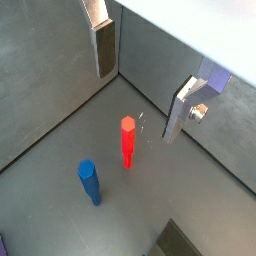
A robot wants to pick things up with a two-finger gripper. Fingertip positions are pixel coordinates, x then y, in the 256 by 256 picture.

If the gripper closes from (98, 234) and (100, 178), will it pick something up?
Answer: No

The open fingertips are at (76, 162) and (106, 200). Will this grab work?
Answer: Yes

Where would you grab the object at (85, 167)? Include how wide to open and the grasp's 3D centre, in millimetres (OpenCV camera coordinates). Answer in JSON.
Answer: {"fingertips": [[75, 190], [103, 171]], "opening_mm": 44, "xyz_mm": [-51, 57, 229]}

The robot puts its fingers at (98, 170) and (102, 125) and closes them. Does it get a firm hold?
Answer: No

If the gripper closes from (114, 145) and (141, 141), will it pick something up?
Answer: Yes

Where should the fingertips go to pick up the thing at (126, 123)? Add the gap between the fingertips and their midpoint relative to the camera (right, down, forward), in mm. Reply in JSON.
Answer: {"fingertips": [[115, 139], [140, 140]], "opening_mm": 41, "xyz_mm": [5, 13, 261]}

